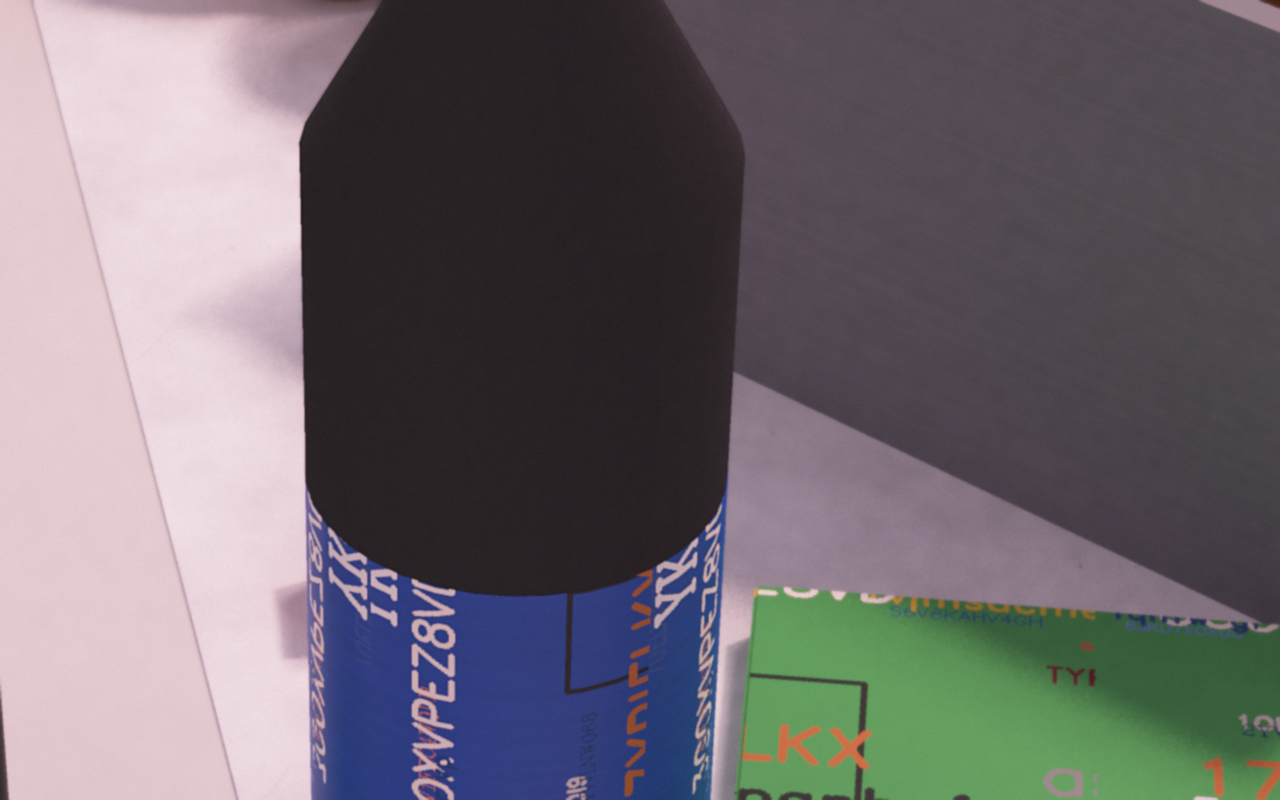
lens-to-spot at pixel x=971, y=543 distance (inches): 43.6
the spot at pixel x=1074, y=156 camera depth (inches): 41.4
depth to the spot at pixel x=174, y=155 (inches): 49.2
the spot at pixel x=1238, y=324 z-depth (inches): 41.1
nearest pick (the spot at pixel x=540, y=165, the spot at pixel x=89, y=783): spot at pixel x=540, y=165
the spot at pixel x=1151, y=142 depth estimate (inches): 40.7
